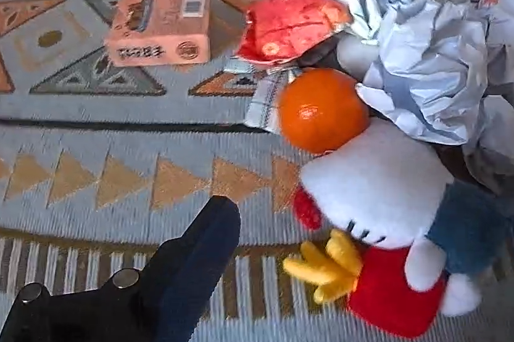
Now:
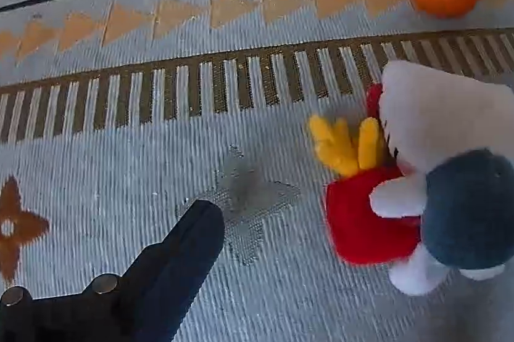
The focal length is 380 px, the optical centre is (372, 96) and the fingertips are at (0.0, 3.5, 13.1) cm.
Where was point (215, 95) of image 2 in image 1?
[35, 281]
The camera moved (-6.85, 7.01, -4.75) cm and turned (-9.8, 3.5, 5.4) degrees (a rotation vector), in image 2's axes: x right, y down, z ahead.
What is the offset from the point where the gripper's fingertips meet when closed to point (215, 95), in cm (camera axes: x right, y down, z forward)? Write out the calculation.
In image 1: (35, 281)
Lens distortion: too large to triangulate
Estimated depth ≈ 14.2 cm
Right of the camera ≈ -6.3 cm
Down from the camera ≈ -0.1 cm
From the fingertips = (right, down, depth) − fingertips = (-6.3, -0.1, 14.2) − (0.0, 3.5, 13.1) = (-6.3, -3.6, 1.1) cm
Would closing now pinch that exact spot? no
